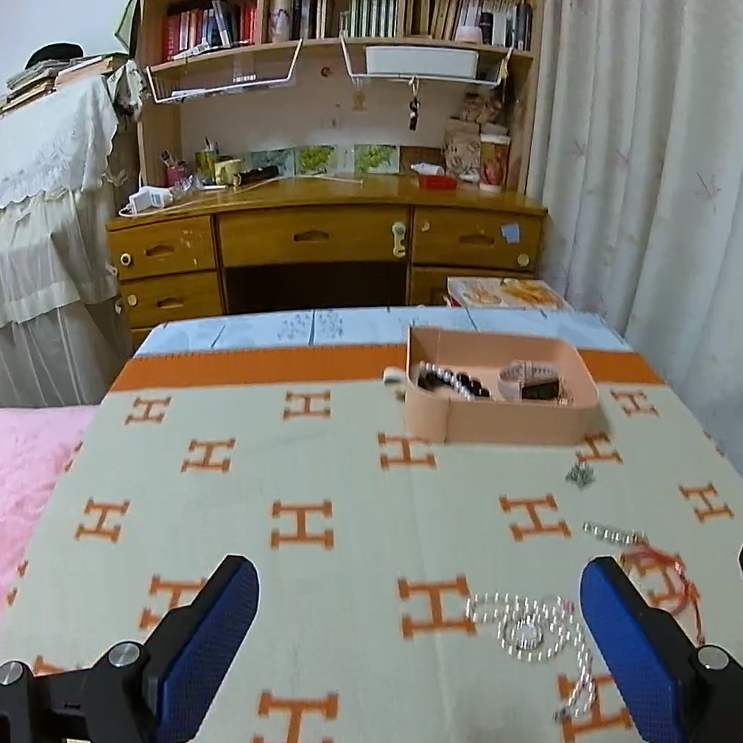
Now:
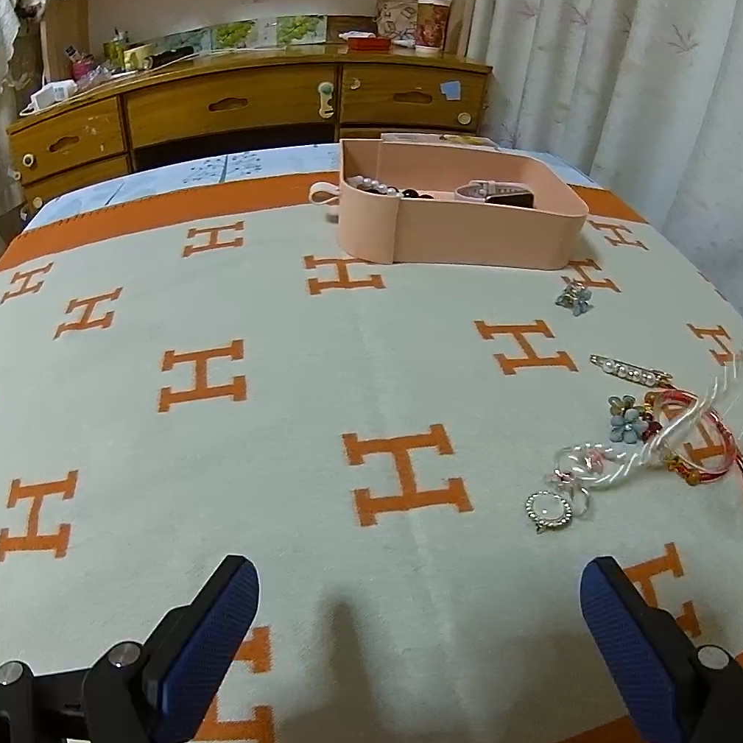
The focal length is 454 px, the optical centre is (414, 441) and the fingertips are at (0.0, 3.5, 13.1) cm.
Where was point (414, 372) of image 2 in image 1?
[450, 537]
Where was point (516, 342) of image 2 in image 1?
[528, 513]
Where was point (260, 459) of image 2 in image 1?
[341, 589]
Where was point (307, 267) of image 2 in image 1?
[379, 443]
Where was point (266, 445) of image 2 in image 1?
[346, 580]
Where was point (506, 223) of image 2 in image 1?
[531, 415]
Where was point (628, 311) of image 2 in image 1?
[626, 480]
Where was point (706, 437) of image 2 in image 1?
[669, 584]
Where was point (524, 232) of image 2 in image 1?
[545, 420]
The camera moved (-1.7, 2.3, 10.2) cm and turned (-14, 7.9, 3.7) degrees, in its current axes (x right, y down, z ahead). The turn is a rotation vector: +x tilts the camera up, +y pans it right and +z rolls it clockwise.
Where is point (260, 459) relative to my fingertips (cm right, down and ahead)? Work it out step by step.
Same point in image 1: (341, 589)
Lens distortion: too large to triangulate
Estimated depth ≈ 18.3 cm
Right of the camera ≈ -6.5 cm
Down from the camera ≈ 0.7 cm
Offset = (right, down, depth) − fingertips = (-6.5, 0.7, 18.3) − (0.0, 3.5, 13.1) = (-6.5, -2.8, 5.2) cm
Would the fingertips close on that exact spot? no
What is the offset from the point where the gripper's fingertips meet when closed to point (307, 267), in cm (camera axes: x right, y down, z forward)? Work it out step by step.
Same point in image 1: (379, 443)
Lens distortion: too large to triangulate
Estimated depth ≈ 26.8 cm
Right of the camera ≈ -6.8 cm
Down from the camera ≈ -11.1 cm
Offset = (right, down, depth) − fingertips = (-6.8, -11.1, 26.8) − (0.0, 3.5, 13.1) = (-6.8, -14.6, 13.7) cm
Would the fingertips close on that exact spot? no
